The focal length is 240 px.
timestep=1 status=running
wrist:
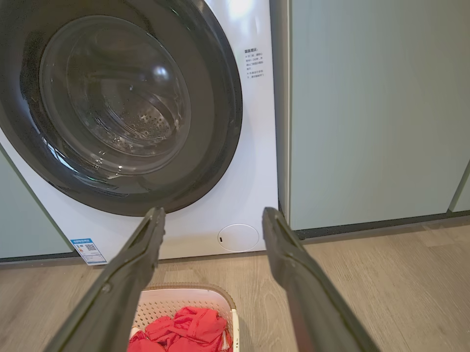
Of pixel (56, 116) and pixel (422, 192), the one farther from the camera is pixel (422, 192).
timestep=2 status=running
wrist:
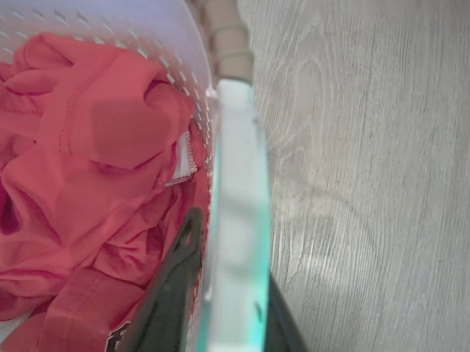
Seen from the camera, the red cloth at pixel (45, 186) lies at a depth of 0.129 meters.
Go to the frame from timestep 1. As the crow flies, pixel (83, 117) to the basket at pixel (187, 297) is 0.450 meters.
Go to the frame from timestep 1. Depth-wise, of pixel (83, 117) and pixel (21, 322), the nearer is pixel (83, 117).
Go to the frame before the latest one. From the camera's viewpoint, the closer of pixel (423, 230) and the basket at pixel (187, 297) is the basket at pixel (187, 297).
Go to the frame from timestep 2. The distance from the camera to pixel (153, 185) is 0.158 meters.
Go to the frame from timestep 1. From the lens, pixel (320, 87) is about 0.485 meters away.
